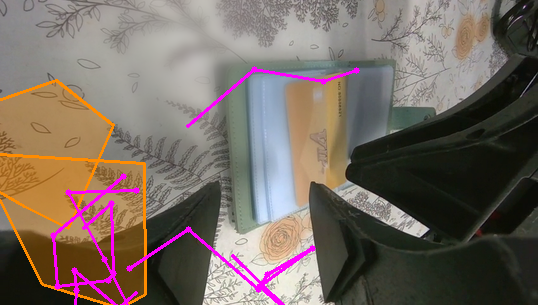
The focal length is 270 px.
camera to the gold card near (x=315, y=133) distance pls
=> 0.186 m.
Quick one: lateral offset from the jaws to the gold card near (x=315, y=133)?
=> Right: 0.033 m.
